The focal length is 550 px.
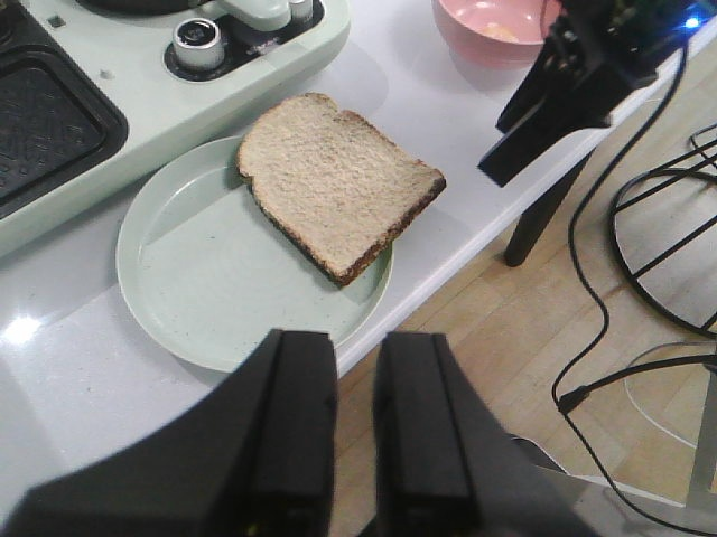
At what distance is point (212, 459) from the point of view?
0.231 feet

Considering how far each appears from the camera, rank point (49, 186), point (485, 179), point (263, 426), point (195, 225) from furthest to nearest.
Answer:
point (485, 179) > point (195, 225) > point (49, 186) > point (263, 426)

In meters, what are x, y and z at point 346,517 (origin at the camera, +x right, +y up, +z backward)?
(-0.023, -0.485, -0.978)

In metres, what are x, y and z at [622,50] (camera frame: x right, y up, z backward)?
(0.119, 0.087, -0.250)

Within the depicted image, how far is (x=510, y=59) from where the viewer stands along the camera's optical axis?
1.506 feet

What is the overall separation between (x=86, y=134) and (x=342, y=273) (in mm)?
190

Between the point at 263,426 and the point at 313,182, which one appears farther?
the point at 313,182

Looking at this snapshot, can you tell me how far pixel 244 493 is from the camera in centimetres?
7.1

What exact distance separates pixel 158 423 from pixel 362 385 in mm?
784

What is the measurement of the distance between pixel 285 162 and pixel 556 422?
3.006 feet

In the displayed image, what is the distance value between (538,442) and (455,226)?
809 mm

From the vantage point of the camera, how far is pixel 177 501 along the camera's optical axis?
6.2cm

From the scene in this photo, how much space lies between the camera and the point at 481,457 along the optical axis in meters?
0.077

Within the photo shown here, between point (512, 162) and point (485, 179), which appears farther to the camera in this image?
point (485, 179)

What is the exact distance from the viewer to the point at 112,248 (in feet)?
1.267

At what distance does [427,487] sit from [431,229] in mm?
353

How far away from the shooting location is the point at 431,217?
42.4 cm

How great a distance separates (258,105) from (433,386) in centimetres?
36.5

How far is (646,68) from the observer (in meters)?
0.249

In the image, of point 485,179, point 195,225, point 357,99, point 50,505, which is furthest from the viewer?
point 357,99

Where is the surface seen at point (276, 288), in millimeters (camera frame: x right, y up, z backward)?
(-58, -31, -379)

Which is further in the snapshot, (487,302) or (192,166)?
(487,302)

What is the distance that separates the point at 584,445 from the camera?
1.073 metres
